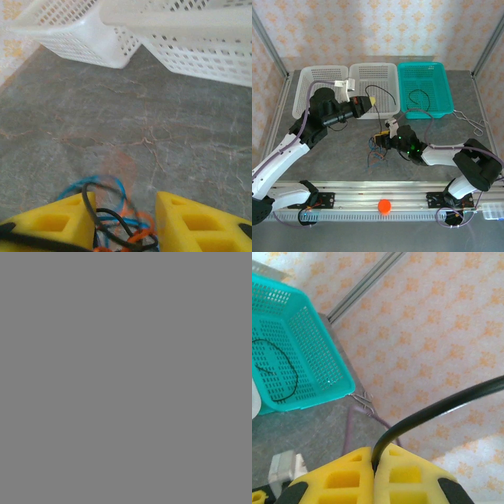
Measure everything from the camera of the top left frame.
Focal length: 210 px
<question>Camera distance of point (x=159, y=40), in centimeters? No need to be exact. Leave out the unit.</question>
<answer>19</answer>
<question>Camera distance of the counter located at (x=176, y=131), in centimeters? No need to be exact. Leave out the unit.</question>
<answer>21</answer>
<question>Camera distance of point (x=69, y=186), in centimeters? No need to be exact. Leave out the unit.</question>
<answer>24</answer>
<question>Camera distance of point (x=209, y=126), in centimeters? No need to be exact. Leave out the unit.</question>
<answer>20</answer>
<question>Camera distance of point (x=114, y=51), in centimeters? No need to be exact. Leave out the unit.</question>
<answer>28</answer>
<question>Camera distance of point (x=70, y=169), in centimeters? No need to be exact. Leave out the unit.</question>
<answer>25</answer>
